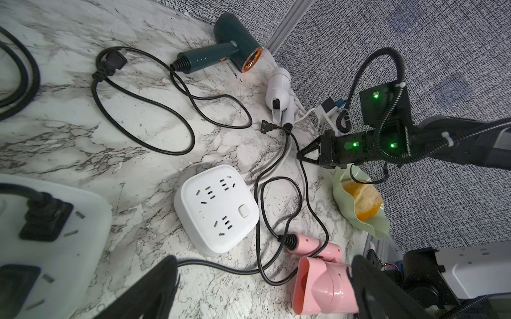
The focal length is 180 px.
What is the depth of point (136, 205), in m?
0.193
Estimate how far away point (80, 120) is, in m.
0.193
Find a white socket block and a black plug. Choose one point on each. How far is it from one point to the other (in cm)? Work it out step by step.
White socket block: pixel (215, 205), depth ≈ 22.1 cm
Black plug: pixel (114, 61), depth ≈ 23.2 cm
Offset across the image ≈ 21.9 cm
Depth offset = 23.2 - 22.1 = 1.1 cm
Distance = sqrt(offset across the image^2 + depth offset^2) = sqrt(21.9^2 + 1.1^2) = 21.9 cm
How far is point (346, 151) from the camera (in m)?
0.334
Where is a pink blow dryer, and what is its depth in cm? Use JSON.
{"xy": [323, 294], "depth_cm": 24.7}
